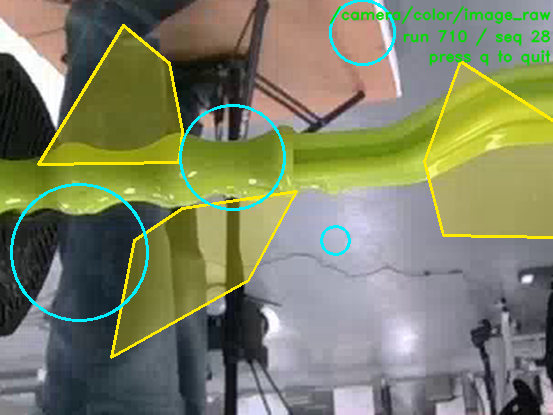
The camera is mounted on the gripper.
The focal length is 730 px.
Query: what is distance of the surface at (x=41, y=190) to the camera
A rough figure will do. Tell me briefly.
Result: Approximately 7 in.
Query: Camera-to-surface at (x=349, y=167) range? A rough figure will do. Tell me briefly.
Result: About 7 in.
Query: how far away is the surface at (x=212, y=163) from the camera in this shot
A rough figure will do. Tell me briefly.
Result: About 7 in.
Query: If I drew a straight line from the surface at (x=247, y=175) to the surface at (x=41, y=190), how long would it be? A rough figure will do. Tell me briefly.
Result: ~2 in
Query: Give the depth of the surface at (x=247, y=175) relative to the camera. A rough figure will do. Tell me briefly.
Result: About 7 in.
